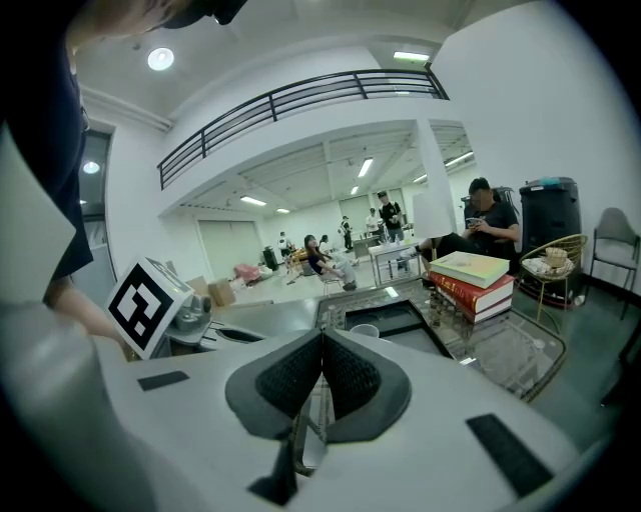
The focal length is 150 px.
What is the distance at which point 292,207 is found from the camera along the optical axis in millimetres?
4824

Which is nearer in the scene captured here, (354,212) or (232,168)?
(232,168)

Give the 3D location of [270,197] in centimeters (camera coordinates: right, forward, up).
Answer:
(-149.4, 421.5, 171.1)

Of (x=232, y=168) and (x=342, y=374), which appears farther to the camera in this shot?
(x=232, y=168)

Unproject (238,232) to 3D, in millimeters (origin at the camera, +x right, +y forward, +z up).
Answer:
(-2933, 4986, 809)

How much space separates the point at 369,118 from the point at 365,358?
2.698m

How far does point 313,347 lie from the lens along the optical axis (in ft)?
0.304

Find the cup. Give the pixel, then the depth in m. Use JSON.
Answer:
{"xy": [365, 330], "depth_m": 0.331}

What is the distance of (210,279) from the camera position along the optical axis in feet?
11.633

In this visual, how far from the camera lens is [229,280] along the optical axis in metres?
4.165

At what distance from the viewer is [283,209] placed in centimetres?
471.6

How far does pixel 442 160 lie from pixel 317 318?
275.9cm

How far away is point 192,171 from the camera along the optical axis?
2.042 meters

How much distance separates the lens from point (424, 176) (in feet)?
13.752

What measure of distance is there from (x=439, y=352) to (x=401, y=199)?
5.537 m

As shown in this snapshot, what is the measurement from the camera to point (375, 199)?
462.1cm

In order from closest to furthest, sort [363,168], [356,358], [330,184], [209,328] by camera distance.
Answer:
[356,358] → [209,328] → [363,168] → [330,184]

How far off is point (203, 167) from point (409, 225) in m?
5.767
